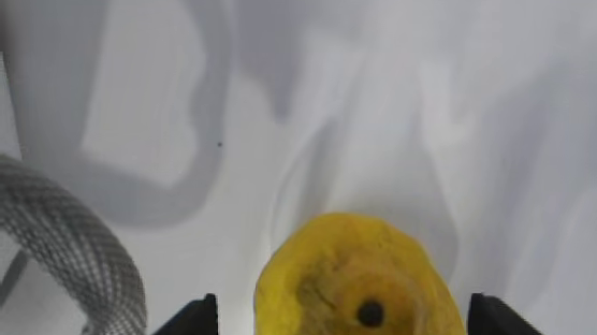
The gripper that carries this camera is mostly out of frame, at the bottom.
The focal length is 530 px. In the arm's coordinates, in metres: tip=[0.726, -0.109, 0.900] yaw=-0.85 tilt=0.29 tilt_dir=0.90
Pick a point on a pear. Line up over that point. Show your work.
Pear: at (360, 328)
Where the gripper would land: (342, 317)
Offset right in the picture ≈ 0.004 m
Offset up in the picture ≈ -0.003 m
Picture right, in the arm's axes = (cos(yaw), sin(yaw)) = (cos(-0.85), sin(-0.85)) = (0.660, -0.751)
Picture up, in the arm's axes = (-sin(yaw), cos(yaw)) = (0.751, 0.660)
Move = offset right · picture right + offset up · picture up = 0.004 · (0.660, -0.751) + (-0.003) · (0.751, 0.660) = (0.000, -0.005) m
Target = tip + move = (0.726, -0.109) + (0.000, -0.005) = (0.726, -0.114) m
Length of the move = √(0.000² + (-0.005)²) = 0.005 m
Lined up before moving (within 0.02 m)? 0.005 < 0.02, so yes
